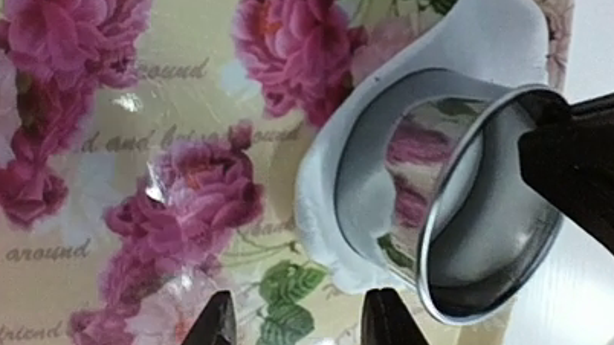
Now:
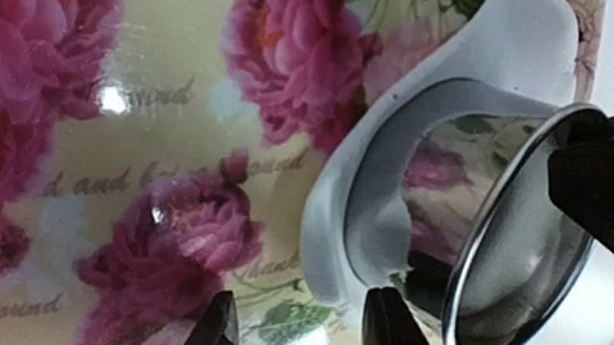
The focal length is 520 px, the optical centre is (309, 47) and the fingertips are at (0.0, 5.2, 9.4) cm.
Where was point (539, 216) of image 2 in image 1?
[521, 196]
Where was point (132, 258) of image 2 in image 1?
[151, 210]
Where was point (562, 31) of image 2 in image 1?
[531, 28]
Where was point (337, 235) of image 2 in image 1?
[328, 200]
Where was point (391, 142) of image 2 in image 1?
[375, 120]
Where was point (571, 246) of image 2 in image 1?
[549, 223]
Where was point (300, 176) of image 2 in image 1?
[296, 146]
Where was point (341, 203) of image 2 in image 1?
[331, 172]
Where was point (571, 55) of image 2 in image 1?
[542, 52]
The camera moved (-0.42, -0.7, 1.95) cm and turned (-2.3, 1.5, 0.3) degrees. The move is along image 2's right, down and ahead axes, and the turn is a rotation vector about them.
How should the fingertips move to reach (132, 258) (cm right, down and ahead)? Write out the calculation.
In image 1: (151, 210)
Lens distortion: too large to triangulate
Depth by eye ≈ 8.4 cm
Right of the camera ≈ -3.1 cm
Down from the camera ≈ 3.8 cm
Offset = (right, down, depth) − fingertips = (-3.1, 3.8, 8.4) − (0.0, 5.2, 9.4) = (-3.1, -1.4, -1.0) cm
Is that point where the fingertips would close? maybe
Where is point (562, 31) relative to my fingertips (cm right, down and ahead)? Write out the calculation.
In image 1: (531, 28)
Lens distortion: too large to triangulate
Depth by eye ≈ 12.5 cm
Right of the camera ≈ 6.6 cm
Down from the camera ≈ -0.4 cm
Offset = (right, down, depth) − fingertips = (6.6, -0.4, 12.5) − (0.0, 5.2, 9.4) = (6.6, -5.6, 3.1) cm
Is that point where the fingertips would close? no
